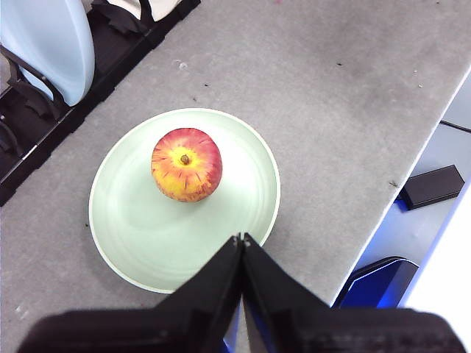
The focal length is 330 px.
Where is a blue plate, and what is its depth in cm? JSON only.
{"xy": [48, 44], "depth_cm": 39.1}
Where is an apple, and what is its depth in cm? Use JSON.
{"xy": [185, 165], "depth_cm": 31.0}
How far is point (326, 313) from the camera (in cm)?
5.6
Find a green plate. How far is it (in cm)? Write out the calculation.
Pixel: (162, 239)
Opposite edges: (94, 240), (268, 148)
Span in the image = sqrt((268 - 94)**2 + (240 - 148)**2) = 197 px
Physical span ~ 19.6 cm
Distance from the camera = focal length * physical span / span in the image = 330 * 19.6 / 197 = 32.8 cm
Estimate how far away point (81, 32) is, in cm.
31.9
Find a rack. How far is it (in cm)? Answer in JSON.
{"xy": [54, 97], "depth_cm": 38.9}
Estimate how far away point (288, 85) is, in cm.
40.2
